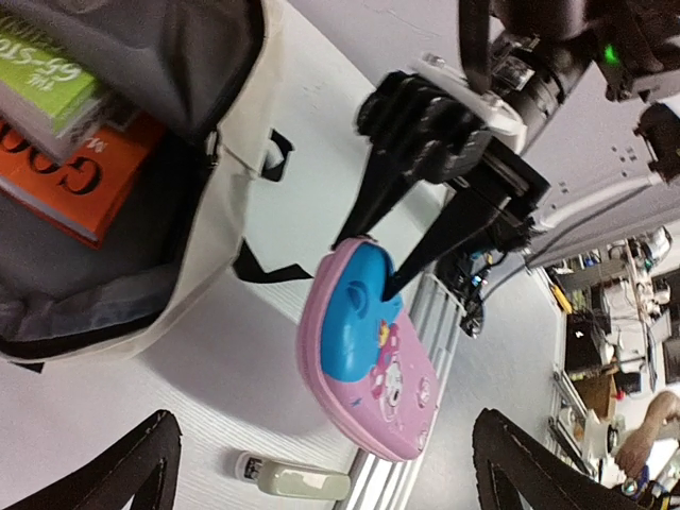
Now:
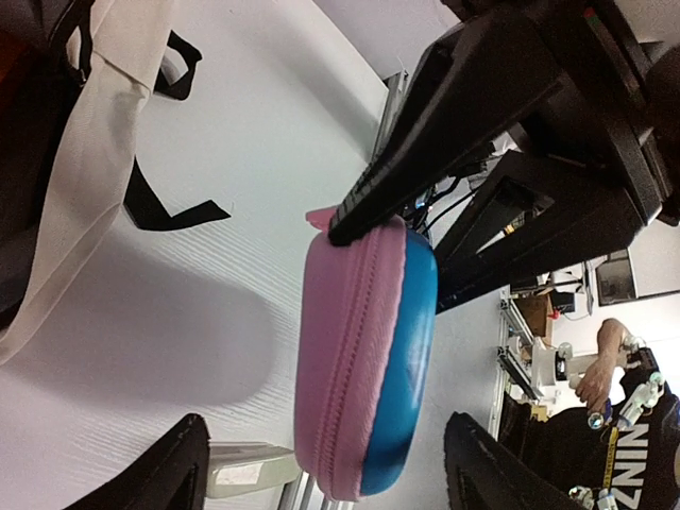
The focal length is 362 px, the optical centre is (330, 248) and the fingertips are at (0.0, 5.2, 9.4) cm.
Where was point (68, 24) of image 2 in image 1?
[209, 127]
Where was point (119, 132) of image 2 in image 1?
[235, 203]
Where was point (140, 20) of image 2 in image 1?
[250, 120]
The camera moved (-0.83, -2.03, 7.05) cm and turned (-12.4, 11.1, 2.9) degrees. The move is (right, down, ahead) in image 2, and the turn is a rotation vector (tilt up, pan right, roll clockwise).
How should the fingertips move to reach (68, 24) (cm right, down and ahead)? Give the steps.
Match in image 1: (209, 127)
Lens distortion: too large to triangulate
Estimated depth: about 11.1 cm
Right of the camera: about -11.8 cm
Down from the camera: about -10.0 cm
From the fingertips = (right, down, depth) - fingertips = (-11.8, -10.0, 11.1) - (0.0, 5.2, 9.4) = (-11.8, -15.2, 1.7) cm
Between the fingers? no
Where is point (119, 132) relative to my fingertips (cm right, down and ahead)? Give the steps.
Match in image 1: (235, 203)
Lens distortion: too large to triangulate
Estimated depth: about 17.8 cm
Right of the camera: about -12.2 cm
Down from the camera: about -6.7 cm
From the fingertips = (right, down, depth) - fingertips = (-12.2, -6.7, 17.8) - (0.0, 5.2, 9.4) = (-12.2, -11.9, 8.4) cm
Between the fingers? no
